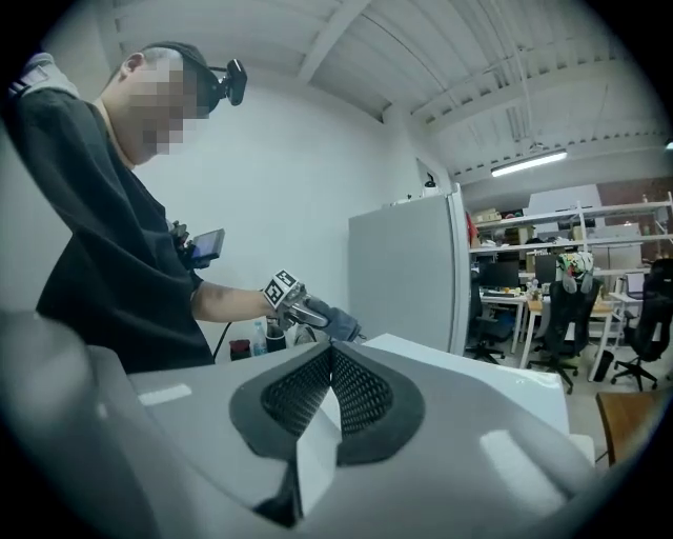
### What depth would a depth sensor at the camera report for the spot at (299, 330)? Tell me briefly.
It's roughly 76.3 centimetres from the lens.

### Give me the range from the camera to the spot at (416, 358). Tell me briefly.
It's roughly 30.4 centimetres from the lens.

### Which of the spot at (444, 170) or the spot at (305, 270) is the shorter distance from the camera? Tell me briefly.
The spot at (305, 270) is nearer the lens.

